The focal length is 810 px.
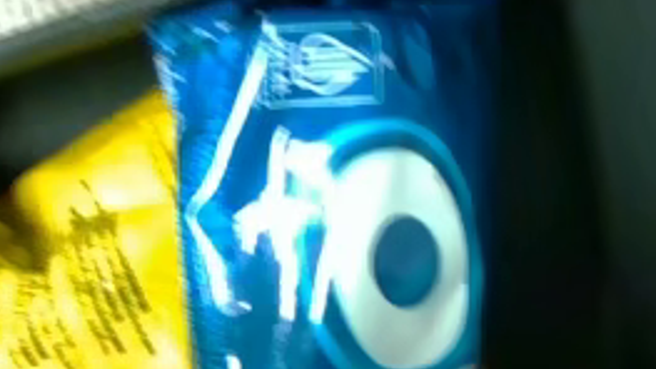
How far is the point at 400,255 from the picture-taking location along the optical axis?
96 mm

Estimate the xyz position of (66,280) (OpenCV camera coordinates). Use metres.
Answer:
(-0.043, 0.016, 0.133)

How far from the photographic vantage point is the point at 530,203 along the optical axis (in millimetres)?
164

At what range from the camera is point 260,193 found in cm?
9.6

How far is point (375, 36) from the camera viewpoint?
0.306 ft

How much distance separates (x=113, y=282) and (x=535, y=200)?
0.275ft

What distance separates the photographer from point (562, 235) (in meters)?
0.165

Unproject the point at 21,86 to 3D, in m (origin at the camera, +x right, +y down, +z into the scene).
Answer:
(-0.064, -0.021, 0.170)

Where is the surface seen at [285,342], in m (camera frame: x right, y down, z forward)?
(-0.005, 0.019, 0.097)

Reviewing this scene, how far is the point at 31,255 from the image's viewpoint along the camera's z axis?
0.139 m

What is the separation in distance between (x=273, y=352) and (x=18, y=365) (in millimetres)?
58

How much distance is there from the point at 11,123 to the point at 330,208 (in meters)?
0.104

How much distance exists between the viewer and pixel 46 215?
0.462 feet

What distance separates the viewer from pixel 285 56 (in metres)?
0.093

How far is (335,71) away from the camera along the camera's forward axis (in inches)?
3.66

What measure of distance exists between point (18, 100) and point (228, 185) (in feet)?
0.304

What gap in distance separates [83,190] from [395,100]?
0.067m

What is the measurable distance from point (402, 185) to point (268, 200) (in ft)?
0.052
